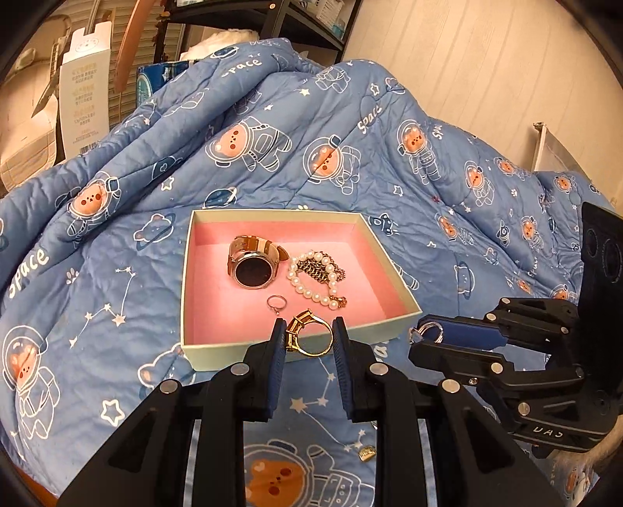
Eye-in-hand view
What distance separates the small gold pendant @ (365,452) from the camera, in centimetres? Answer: Close to 14.2 centimetres.
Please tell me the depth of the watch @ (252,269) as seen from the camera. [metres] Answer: That's 0.219 metres.
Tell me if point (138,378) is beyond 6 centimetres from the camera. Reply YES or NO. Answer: YES.
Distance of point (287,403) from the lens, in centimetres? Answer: I'd estimate 16.2 centimetres.
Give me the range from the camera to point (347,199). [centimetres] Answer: The depth is 36.8 centimetres.
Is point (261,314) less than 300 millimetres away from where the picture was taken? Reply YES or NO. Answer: YES.
